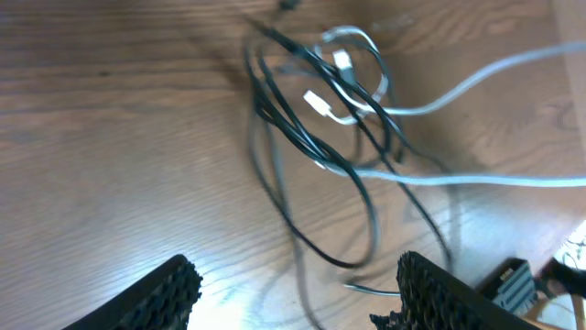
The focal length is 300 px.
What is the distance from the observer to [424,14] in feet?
1.432

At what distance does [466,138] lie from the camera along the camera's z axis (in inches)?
18.47

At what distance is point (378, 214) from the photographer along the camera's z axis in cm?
37.8

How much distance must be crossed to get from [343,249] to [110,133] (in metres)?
0.267

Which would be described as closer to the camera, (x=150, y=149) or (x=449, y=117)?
(x=150, y=149)

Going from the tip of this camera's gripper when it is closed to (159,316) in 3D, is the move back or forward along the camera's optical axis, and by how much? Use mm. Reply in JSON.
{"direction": "back", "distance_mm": 19}

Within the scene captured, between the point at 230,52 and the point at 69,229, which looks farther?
the point at 230,52

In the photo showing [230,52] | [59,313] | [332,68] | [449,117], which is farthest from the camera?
[449,117]

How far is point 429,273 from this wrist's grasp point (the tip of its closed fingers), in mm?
41

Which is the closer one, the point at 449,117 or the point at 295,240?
the point at 295,240

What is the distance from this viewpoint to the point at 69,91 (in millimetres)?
235

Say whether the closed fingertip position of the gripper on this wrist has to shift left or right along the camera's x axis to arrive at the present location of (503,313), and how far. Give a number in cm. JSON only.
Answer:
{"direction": "right", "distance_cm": 4.3}

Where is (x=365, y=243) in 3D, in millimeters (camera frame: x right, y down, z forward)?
(87, 96, 366)

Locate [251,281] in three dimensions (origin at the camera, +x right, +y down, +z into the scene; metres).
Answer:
(-0.044, 0.116, 0.297)

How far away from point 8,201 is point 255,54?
0.787 ft

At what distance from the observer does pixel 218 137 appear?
28.8 cm

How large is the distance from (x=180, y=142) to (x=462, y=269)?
0.442 metres

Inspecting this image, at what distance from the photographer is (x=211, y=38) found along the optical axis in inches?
11.41

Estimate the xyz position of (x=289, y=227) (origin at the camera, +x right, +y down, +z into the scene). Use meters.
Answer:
(-0.006, 0.067, 0.320)

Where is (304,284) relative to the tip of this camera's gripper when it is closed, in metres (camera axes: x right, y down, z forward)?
(0.011, 0.096, 0.229)

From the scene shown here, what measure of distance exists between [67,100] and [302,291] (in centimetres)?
28.2

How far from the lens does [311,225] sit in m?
0.332

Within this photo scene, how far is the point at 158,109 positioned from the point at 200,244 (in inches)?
5.05

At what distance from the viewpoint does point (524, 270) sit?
0.491 m

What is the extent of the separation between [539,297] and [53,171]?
0.719m

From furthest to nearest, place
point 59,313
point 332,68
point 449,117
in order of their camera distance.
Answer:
point 449,117
point 332,68
point 59,313

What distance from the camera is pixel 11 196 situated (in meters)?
0.216
